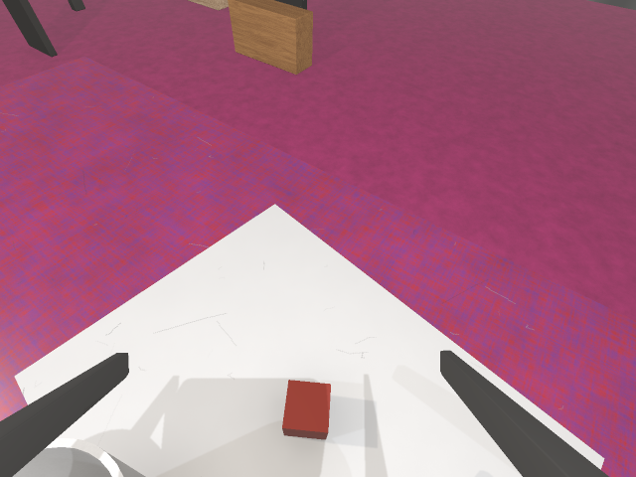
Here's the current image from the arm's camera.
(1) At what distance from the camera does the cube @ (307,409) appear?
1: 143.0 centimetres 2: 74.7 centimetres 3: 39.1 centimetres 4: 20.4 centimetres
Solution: 4
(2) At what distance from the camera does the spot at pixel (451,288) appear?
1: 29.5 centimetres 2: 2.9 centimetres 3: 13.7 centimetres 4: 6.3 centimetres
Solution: 1
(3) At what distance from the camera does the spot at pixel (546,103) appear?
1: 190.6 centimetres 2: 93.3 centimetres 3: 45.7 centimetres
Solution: 1
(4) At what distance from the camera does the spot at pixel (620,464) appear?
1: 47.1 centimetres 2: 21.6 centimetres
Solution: 2
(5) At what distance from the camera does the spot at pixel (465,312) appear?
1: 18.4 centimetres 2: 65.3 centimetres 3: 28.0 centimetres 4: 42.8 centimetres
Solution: 3
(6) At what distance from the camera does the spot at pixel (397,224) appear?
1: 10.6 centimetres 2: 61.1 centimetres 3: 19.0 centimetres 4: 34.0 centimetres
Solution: 4
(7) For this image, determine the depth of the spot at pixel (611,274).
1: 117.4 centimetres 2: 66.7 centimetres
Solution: 1
